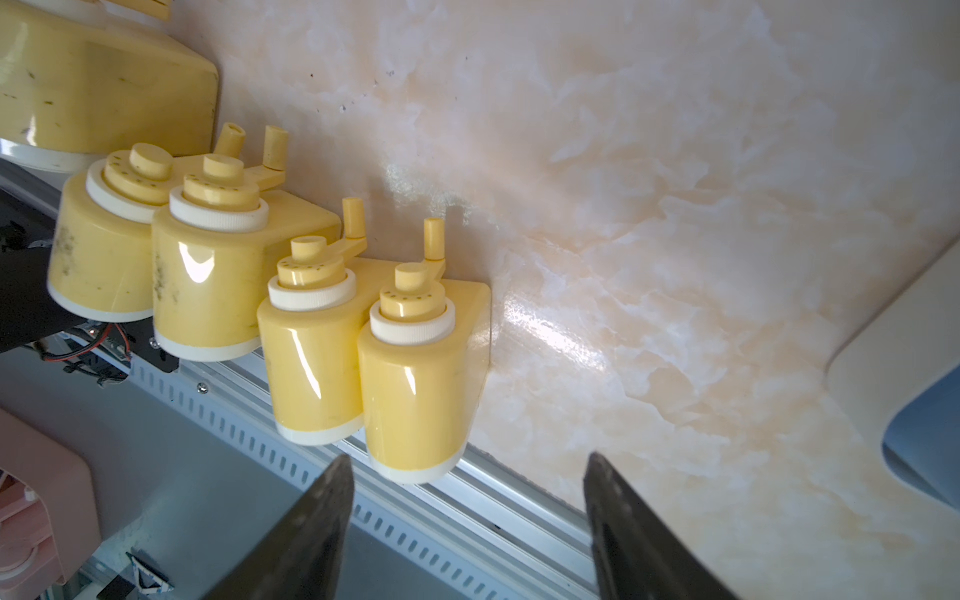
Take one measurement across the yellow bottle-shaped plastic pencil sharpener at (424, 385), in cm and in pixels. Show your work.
Real size ≈ 8.6 cm
Edges: (424, 261), (424, 482)
Apparent size = 482 − 261 = 221 px
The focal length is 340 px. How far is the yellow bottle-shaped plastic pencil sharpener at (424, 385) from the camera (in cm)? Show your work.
Distance = focal length × real size ÷ apparent size = 340 × 8.6 ÷ 221 = 13.2 cm
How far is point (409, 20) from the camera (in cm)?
16.5
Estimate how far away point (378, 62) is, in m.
0.174
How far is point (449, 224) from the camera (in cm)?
19.2
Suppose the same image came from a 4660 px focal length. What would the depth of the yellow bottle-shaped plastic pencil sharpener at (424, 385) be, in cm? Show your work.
Distance = focal length × real size ÷ apparent size = 4660 × 8.6 ÷ 221 = 181.3 cm
